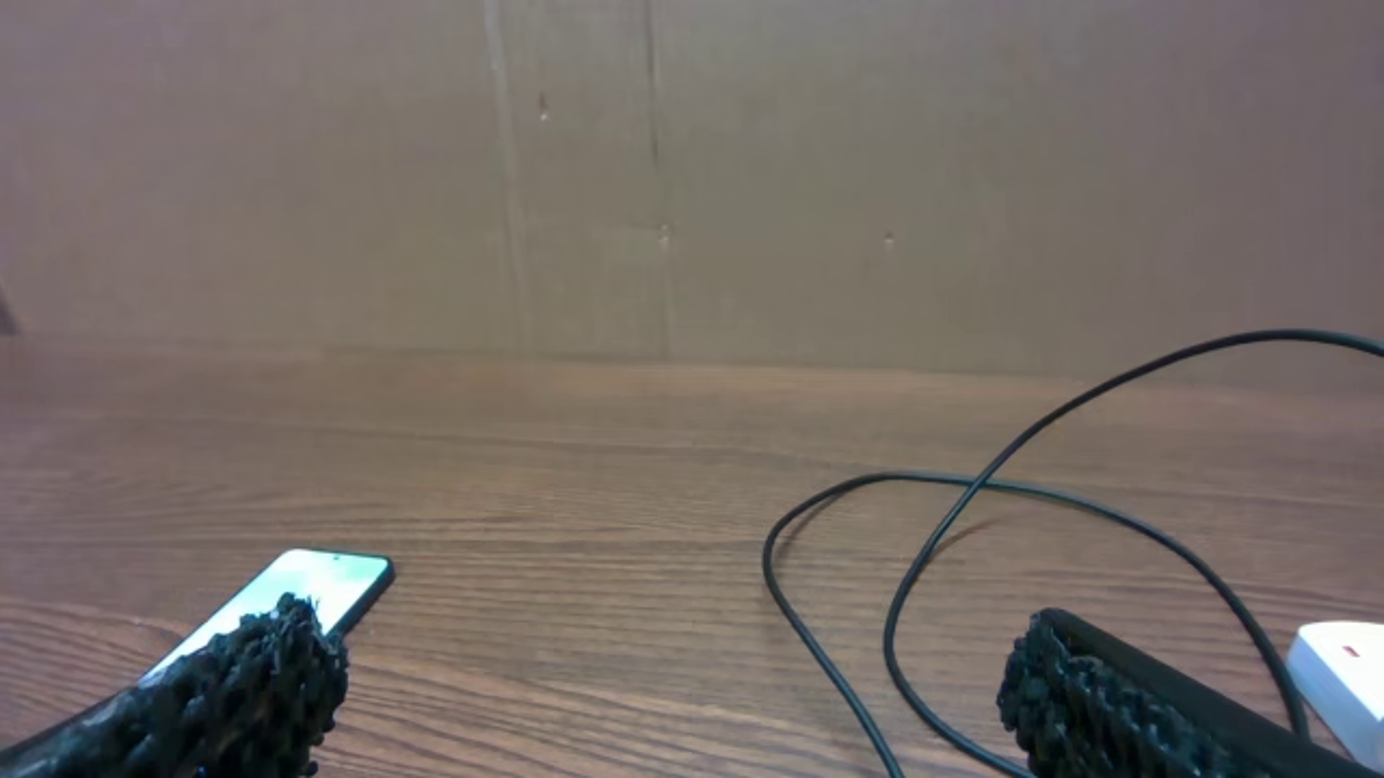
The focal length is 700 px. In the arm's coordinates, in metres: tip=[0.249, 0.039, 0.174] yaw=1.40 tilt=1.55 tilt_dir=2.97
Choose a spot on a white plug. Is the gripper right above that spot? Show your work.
White plug: at (1337, 647)
Spot straight below the gripper: below the picture
Offset right in the picture ≈ 0.260 m
Offset up in the picture ≈ 0.142 m
Picture right, in the arm's axes = (cos(yaw), sin(yaw)) = (cos(1.40), sin(1.40)) = (0.170, 0.985)
Picture up, in the arm's axes = (-sin(yaw), cos(yaw)) = (-0.985, 0.170)
Move = offset right × picture right + offset up × picture up = 0.260 × (0.170, 0.985) + 0.142 × (-0.985, 0.170) = (-0.096, 0.280) m
Target = tip + move = (0.249, 0.039) + (-0.096, 0.280) = (0.153, 0.319) m
Length of the move = √((-0.096)² + 0.280²) = 0.296 m
Lined up (within 0.02 m)? 0.296 ≥ 0.02, so no
